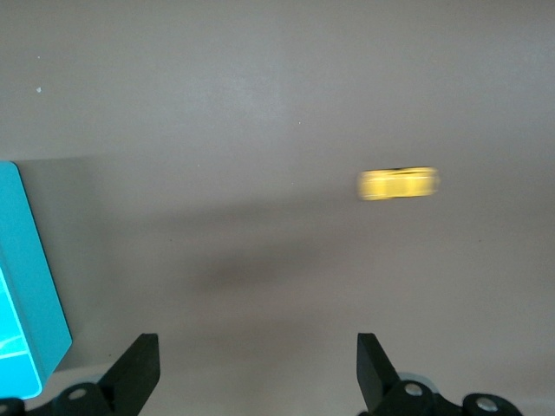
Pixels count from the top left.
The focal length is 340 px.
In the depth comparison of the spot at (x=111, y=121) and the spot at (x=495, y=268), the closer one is the spot at (x=111, y=121).
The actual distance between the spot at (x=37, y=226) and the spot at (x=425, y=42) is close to 62.5 centimetres.
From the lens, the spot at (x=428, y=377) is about 61.5 centimetres away.
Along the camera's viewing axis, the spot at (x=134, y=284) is 52.6 centimetres out.
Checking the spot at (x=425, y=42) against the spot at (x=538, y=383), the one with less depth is the spot at (x=425, y=42).
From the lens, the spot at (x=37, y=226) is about 49.1 centimetres away.
